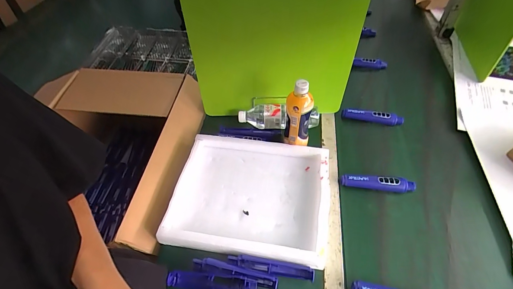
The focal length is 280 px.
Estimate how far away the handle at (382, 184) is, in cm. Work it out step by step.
Edges: (339, 180), (416, 186)
True size ≈ 18.6 cm
Size in the image = √((416 − 339)² + (186 − 180)²) = 77 px
Distance = focal length × true size / size in the image = 280 × 18.6 / 77 = 67.6 cm
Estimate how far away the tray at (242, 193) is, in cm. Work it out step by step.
Edges: (174, 187), (329, 213)
True size ≈ 37.0 cm
Size in the image = √((329 − 174)² + (213 − 187)²) = 157 px
Distance = focal length × true size / size in the image = 280 × 37.0 / 157 = 66.0 cm
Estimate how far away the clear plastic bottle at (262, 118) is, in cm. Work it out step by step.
Edges: (238, 116), (286, 116)
True size ≈ 14.0 cm
Size in the image = 286 − 238 = 48 px
Distance = focal length × true size / size in the image = 280 × 14.0 / 48 = 81.7 cm
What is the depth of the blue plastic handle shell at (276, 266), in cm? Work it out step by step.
Edges: (228, 259), (314, 274)
True size ≈ 17.5 cm
Size in the image = √((314 − 228)² + (274 − 259)²) = 87 px
Distance = focal length × true size / size in the image = 280 × 17.5 / 87 = 56.3 cm
